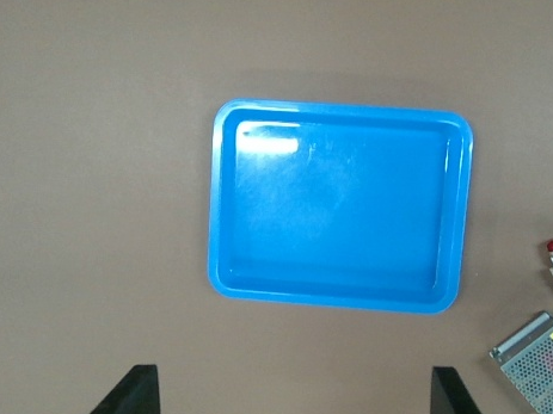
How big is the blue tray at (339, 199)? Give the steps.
Physical size ~ 33.0 cm
Edge pixels: (212, 196), (464, 214)
Size in pixels = sqrt((464 - 212)**2 + (214 - 196)**2) = 253 px
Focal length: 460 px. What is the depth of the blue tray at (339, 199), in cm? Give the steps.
Distance = focal length * physical size / size in pixels = 460 * 33.0 / 253 = 60.0 cm
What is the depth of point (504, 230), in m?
0.625
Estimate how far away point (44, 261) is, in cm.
65.5
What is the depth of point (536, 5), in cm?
59.2
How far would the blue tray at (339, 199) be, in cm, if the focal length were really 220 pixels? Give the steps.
Distance = focal length * physical size / size in pixels = 220 * 33.0 / 253 = 28.7 cm
